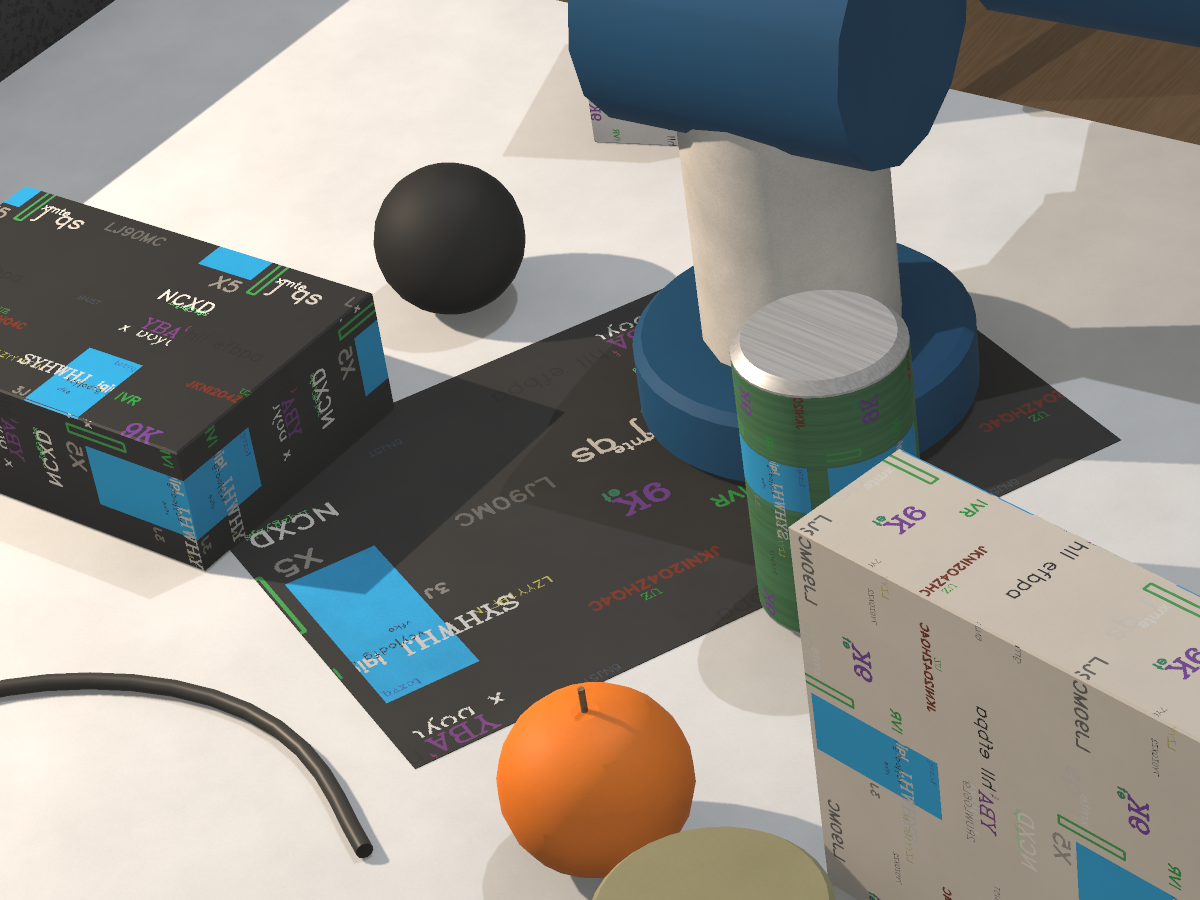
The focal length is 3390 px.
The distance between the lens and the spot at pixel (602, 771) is one thousand one hundred sixty millimetres.
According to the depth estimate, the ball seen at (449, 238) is one thousand four hundred fifty-seven millimetres from the camera.
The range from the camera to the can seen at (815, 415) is one thousand two hundred twenty-one millimetres.
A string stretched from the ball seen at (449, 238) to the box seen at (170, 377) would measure one hundred forty-eight millimetres.
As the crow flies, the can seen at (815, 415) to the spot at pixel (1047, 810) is two hundred twelve millimetres.
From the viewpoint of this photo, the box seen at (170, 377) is one thousand three hundred eighty millimetres away.
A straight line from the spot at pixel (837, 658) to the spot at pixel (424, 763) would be two hundred fifteen millimetres long.
